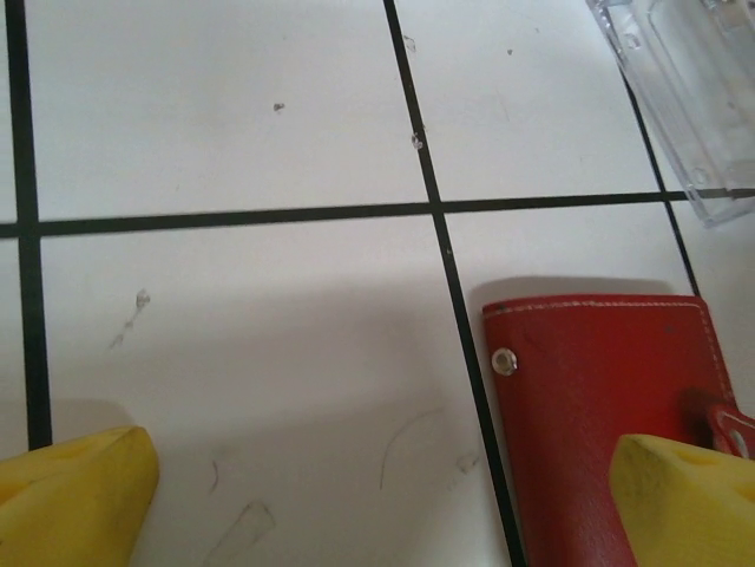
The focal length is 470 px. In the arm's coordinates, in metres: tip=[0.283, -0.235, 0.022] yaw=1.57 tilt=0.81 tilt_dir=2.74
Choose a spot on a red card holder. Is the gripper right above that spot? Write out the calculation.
Red card holder: pixel (602, 366)
Where the gripper would land: (351, 449)
Offset right in the image ≈ 0.066 m
Offset up in the image ≈ 0.020 m
Image right, in the arm's axes = (cos(yaw), sin(yaw)) = (cos(1.57), sin(1.57)) = (0.001, 1.000)
Image up, in the arm's axes = (-sin(yaw), cos(yaw)) = (-1.000, 0.001)
Move = offset right * image right + offset up * image up = 0.066 * (0.001, 1.000) + 0.020 * (-1.000, 0.001) = (-0.020, 0.066) m
Goal = tip + move = (0.283, -0.235) + (-0.020, 0.066) = (0.263, -0.169) m
Distance to move = sqrt((-0.020)^2 + 0.066^2) = 0.069 m
Lined up (within 0.02 m)? 0.069 >= 0.02, so no
